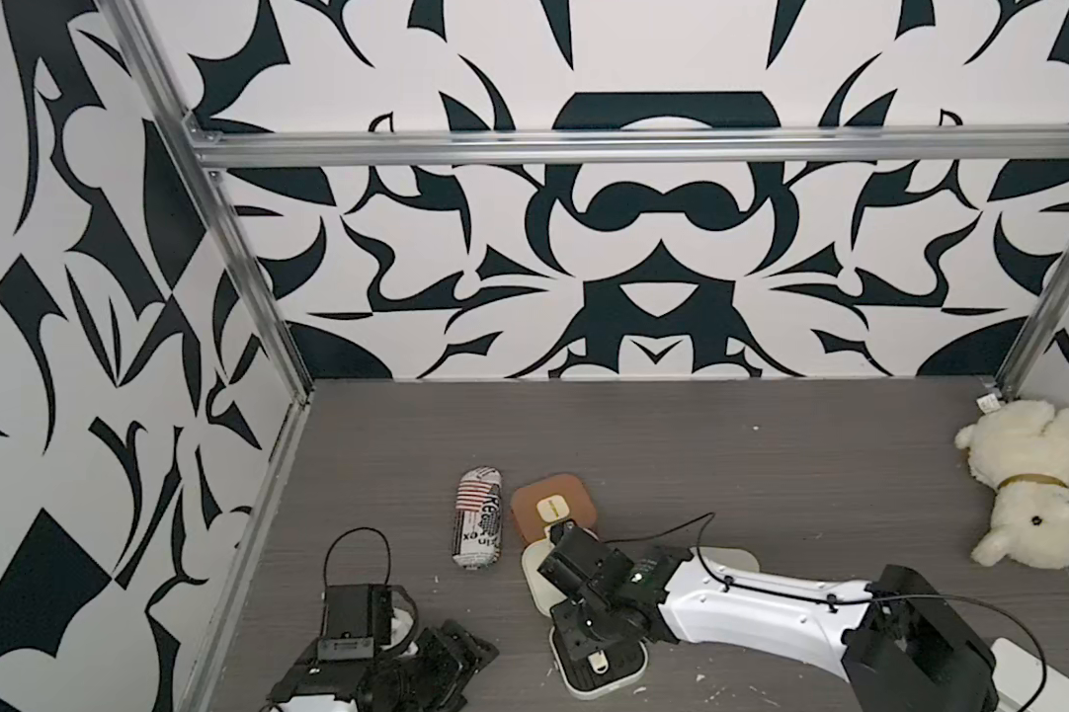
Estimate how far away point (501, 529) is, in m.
1.04
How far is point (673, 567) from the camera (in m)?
0.67
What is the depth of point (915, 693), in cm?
51.0
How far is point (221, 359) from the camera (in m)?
1.05
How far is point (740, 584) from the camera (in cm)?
61.3
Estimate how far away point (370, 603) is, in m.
0.71
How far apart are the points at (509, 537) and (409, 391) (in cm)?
38.1
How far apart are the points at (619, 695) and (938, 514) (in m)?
0.52
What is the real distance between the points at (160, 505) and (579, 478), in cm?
53.1
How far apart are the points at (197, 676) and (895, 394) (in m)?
1.12
